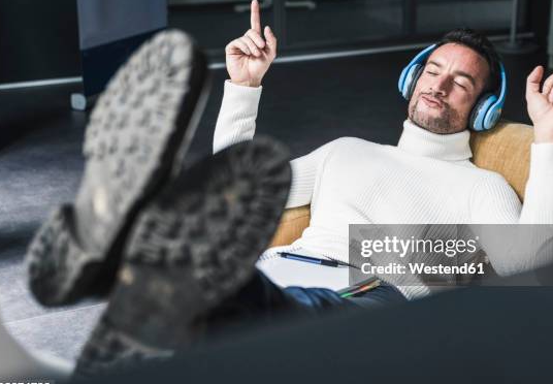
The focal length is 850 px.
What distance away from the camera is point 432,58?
195 cm

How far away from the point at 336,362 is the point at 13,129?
4.17m

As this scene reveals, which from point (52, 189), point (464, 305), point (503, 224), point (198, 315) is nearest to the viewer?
point (464, 305)

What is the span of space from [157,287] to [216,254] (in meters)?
0.05

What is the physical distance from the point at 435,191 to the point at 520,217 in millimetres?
227

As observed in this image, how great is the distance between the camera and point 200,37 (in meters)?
5.94

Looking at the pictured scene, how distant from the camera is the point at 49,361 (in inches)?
23.3

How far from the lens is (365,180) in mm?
1835

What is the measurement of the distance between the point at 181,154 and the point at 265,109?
163 inches

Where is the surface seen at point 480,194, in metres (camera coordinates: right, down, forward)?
(0.42, 0.01, 1.73)

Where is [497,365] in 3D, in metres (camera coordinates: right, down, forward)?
(0.13, 0.10, 0.49)

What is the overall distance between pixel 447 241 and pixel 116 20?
3233 millimetres

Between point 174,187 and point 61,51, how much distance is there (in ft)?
15.7

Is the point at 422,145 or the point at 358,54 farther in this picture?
the point at 358,54

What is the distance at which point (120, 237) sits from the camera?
677 mm

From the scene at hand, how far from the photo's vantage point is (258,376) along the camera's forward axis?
17.3 inches

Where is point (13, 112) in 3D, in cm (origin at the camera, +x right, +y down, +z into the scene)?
(-143, -44, 467)

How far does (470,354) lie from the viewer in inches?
19.1

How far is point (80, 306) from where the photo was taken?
2509 mm

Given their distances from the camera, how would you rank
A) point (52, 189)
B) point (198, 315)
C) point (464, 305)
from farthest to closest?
point (52, 189) → point (198, 315) → point (464, 305)

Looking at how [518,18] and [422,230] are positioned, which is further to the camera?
[518,18]

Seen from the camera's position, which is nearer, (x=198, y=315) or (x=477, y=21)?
(x=198, y=315)

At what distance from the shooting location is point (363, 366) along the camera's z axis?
457mm
